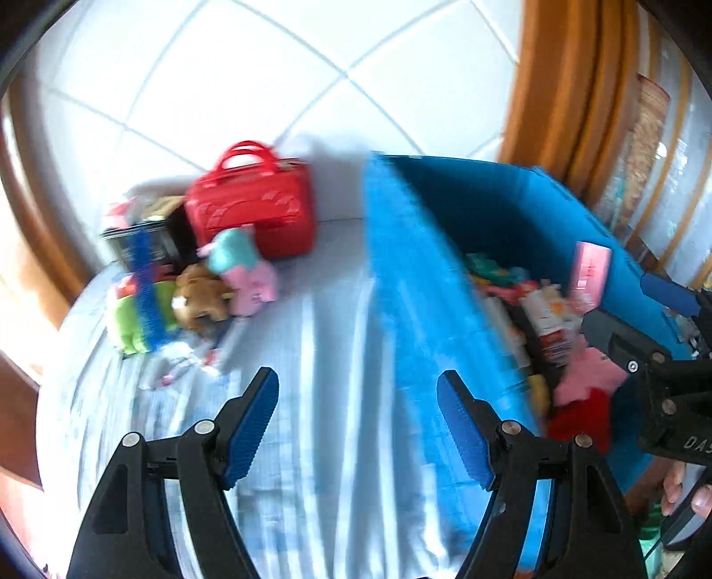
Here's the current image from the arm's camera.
Say the depth of the blue bin at (414,276). Roughly is fine. Use a full sentence. It may not be in the frame, in which case answer not visible. Answer: Looking through the camera, the blue bin at (414,276) is about 303 mm away.
